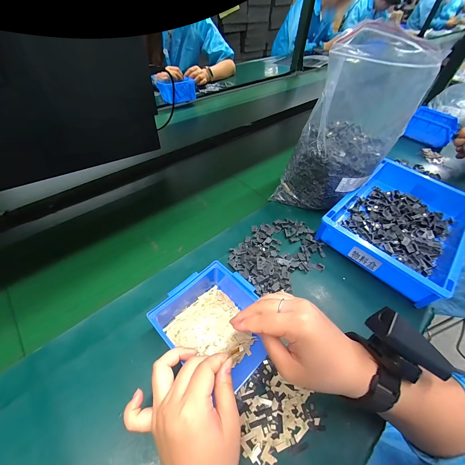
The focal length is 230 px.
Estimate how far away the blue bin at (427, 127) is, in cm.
75.8
